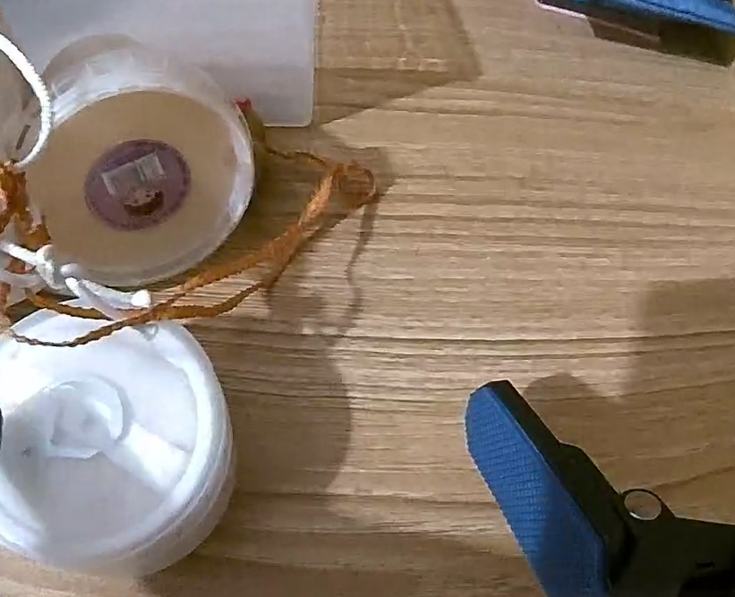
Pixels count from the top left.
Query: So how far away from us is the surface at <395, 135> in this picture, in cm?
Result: ~20.6 cm
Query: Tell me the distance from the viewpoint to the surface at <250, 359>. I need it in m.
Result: ~0.150 m
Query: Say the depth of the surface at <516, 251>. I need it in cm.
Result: ~17.8 cm
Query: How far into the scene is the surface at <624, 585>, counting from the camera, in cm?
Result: ~6.1 cm
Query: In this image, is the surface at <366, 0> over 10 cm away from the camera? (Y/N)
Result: Y
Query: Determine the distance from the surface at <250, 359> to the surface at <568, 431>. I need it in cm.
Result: ~9.1 cm
